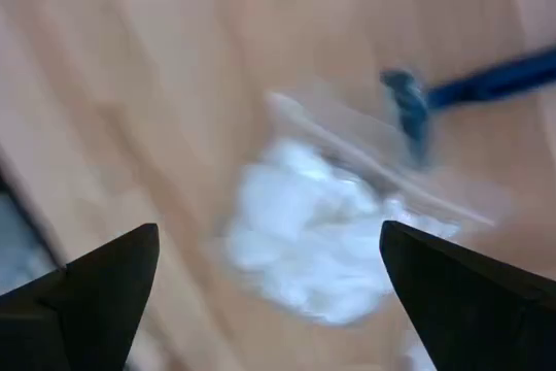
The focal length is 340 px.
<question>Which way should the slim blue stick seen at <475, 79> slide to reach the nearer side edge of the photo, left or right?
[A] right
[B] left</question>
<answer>A</answer>
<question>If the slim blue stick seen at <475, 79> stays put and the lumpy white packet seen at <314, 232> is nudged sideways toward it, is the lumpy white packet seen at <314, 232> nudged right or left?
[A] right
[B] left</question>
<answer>A</answer>
